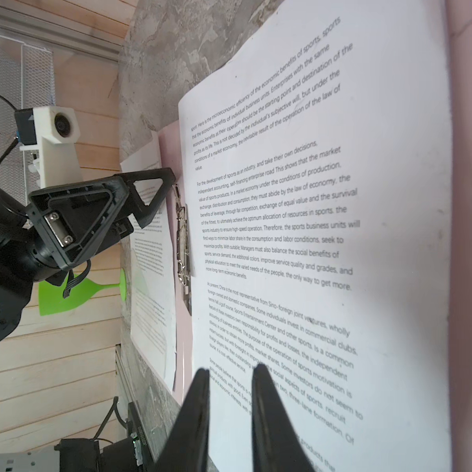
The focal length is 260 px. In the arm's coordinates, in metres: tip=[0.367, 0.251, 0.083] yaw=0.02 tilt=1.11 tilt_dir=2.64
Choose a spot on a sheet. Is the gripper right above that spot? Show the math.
Sheet: pixel (317, 135)
Going straight down, the gripper lands at: (331, 344)
Error right in the picture ≈ -0.006 m
Error up in the picture ≈ 0.094 m
Picture right, in the arm's axes = (cos(yaw), sin(yaw)) = (cos(0.02), sin(0.02)) = (1.000, 0.020)
Picture up, in the arm's axes = (-sin(yaw), cos(yaw)) = (-0.020, 1.000)
Move = error right × picture right + error up × picture up = -0.006 × (1.000, 0.020) + 0.094 × (-0.020, 1.000) = (-0.008, 0.094) m
Goal = tip + move = (0.367, 0.251) + (-0.008, 0.094) = (0.359, 0.345) m
Length of the move = √((-0.008)² + 0.094²) = 0.094 m
Lined up (within 0.02 m)? 0.094 ≥ 0.02, so no
